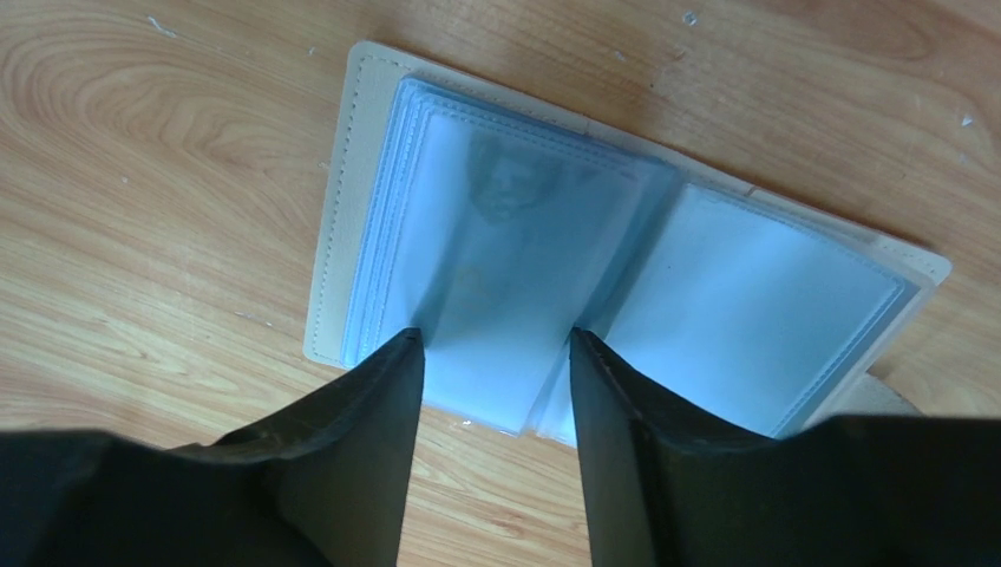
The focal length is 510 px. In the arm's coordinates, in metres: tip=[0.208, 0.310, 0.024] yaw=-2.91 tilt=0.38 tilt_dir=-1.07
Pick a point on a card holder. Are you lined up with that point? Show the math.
Card holder: at (626, 253)
Going straight down, the gripper lands at: (476, 337)
Error right in the picture ~ 0.041 m
Error up in the picture ~ 0.029 m
Picture right, in the arm's axes = (cos(yaw), sin(yaw)) = (cos(-2.91), sin(-2.91)) = (-0.973, -0.230)
Picture up, in the arm's axes = (-sin(yaw), cos(yaw)) = (0.230, -0.973)
Move = error right * picture right + error up * picture up = 0.041 * (-0.973, -0.230) + 0.029 * (0.230, -0.973) = (-0.033, -0.038) m
New position = tip + move = (0.208, 0.310) + (-0.033, -0.038) = (0.175, 0.272) m
Length of the move = sqrt((-0.033)**2 + (-0.038)**2) = 0.050 m
Lined up (within 0.02 m)? 0.050 >= 0.02, so no
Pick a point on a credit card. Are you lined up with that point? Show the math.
Credit card: at (508, 217)
Going straight down, the gripper lands at: (476, 337)
Error right in the picture ~ 0.009 m
Error up in the picture ~ 0.039 m
Picture right, in the arm's axes = (cos(yaw), sin(yaw)) = (cos(-2.91), sin(-2.91)) = (-0.973, -0.230)
Picture up, in the arm's axes = (-sin(yaw), cos(yaw)) = (0.230, -0.973)
Move = error right * picture right + error up * picture up = 0.009 * (-0.973, -0.230) + 0.039 * (0.230, -0.973) = (0.000, -0.040) m
New position = tip + move = (0.208, 0.310) + (0.000, -0.040) = (0.208, 0.270) m
Length of the move = sqrt(0.000**2 + (-0.040)**2) = 0.040 m
Lined up (within 0.02 m)? 0.040 >= 0.02, so no
